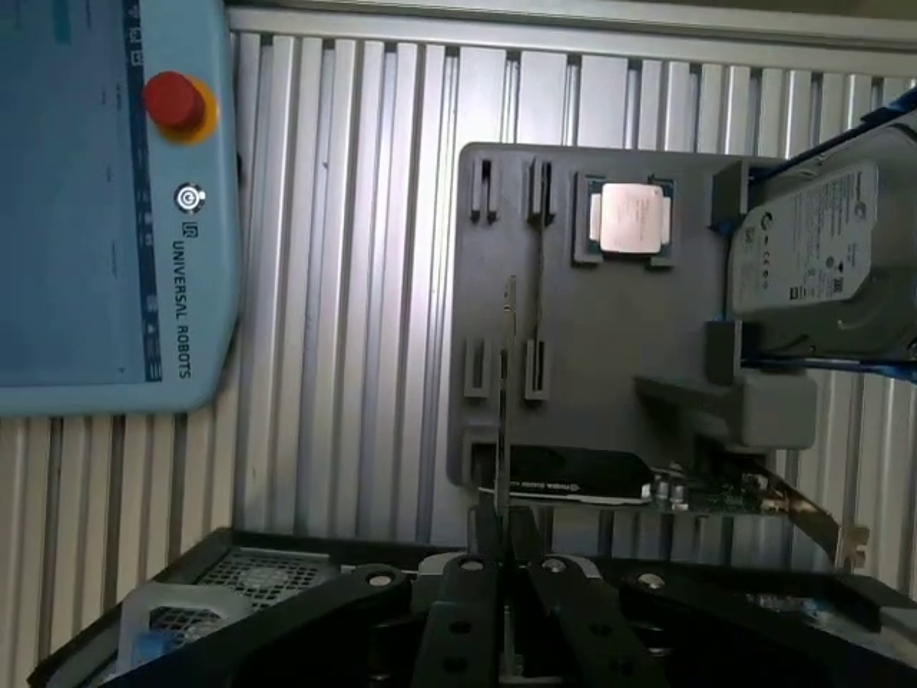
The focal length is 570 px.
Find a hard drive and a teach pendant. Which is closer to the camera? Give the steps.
Hard drive: at (817, 251), depth ~ 26.7 cm
Teach pendant: at (102, 214), depth ~ 32.5 cm
Comparison: 26.7 < 32.5
Closer: hard drive
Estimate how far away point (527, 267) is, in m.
0.35
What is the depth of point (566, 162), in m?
0.35
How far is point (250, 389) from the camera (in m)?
0.36
